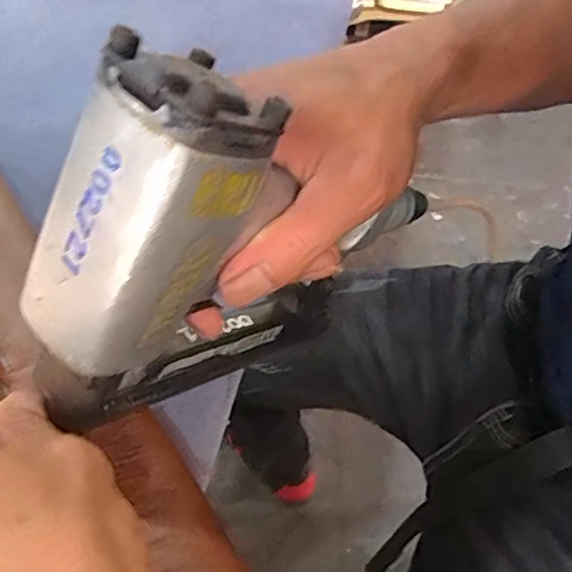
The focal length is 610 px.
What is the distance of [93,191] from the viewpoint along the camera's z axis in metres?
0.156

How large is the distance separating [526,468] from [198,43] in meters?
0.407

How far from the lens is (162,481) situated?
20.9 cm

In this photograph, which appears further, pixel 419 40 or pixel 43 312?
pixel 419 40

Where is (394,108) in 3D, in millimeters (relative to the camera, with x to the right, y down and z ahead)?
(38, -64, 222)

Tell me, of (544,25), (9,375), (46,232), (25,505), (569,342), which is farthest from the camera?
(569,342)

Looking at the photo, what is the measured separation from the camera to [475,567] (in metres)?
0.441

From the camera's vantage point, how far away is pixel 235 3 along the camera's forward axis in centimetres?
53.9

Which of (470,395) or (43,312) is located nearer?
(43,312)

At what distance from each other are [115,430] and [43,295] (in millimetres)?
69

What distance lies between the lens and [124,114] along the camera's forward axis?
148 mm

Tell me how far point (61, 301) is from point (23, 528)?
0.067 meters

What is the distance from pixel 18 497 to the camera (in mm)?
128

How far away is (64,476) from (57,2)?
51.6 cm

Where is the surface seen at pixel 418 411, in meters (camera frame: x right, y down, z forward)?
(0.110, 0.105, 0.527)

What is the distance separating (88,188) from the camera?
157 mm

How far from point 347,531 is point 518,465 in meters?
0.623

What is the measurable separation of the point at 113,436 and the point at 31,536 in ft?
0.323

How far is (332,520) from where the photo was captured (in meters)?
1.004

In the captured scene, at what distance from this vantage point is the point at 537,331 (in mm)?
484

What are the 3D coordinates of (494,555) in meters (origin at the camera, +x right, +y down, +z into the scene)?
(0.142, 0.185, 0.439)

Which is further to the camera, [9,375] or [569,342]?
[569,342]

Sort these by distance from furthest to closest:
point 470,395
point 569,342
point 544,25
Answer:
point 470,395
point 569,342
point 544,25
